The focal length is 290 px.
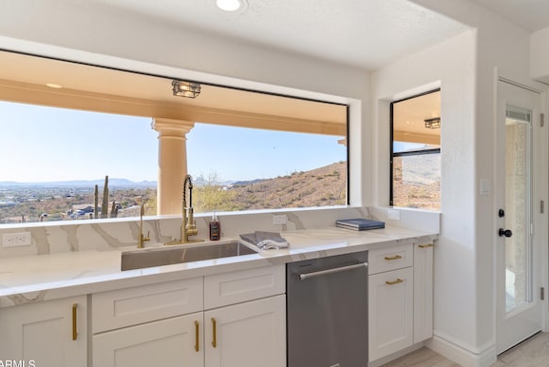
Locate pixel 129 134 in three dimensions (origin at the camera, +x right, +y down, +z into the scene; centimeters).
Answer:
(-110, -37, 220)

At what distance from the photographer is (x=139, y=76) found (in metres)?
2.04

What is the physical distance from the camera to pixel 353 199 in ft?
9.18

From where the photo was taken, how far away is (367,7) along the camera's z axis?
5.55ft

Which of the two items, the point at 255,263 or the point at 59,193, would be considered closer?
the point at 255,263

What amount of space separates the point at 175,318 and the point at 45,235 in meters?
0.95

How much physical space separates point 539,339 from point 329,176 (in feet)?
6.91

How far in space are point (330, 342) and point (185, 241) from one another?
110 cm

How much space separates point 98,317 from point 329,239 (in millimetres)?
1412

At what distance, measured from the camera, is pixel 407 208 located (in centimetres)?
250

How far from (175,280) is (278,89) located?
1.68 m

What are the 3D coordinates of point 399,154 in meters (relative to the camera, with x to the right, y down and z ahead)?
(1.15, -0.27, 2.69)

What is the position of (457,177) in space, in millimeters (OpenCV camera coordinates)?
(1284, -44, 2055)

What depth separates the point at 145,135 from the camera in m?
2.26

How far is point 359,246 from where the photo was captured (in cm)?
185

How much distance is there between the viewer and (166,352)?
1346 millimetres

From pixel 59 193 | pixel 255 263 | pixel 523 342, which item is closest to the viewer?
pixel 255 263

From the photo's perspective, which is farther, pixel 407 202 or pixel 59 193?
pixel 407 202

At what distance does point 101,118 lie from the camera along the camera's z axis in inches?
82.9

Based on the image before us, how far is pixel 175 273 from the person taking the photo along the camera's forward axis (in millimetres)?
1330

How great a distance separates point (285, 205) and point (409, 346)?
55.3 inches

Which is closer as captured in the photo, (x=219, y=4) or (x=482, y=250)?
(x=219, y=4)

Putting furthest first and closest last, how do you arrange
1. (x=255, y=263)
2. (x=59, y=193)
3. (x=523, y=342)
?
(x=523, y=342) > (x=59, y=193) > (x=255, y=263)
